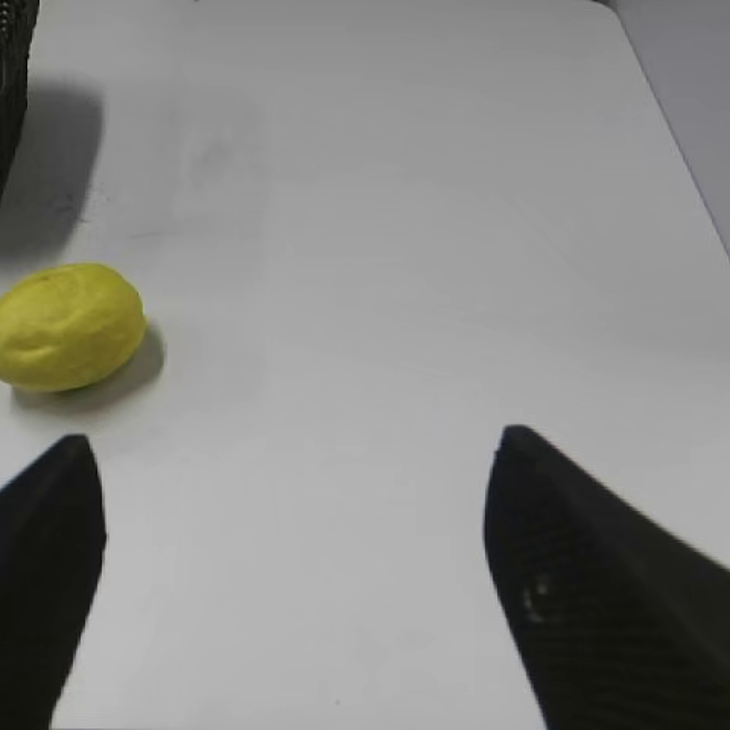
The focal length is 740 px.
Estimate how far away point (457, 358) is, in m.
0.414
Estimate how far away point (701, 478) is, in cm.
37.0
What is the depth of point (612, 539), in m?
0.085
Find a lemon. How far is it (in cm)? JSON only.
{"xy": [69, 326], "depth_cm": 35.3}
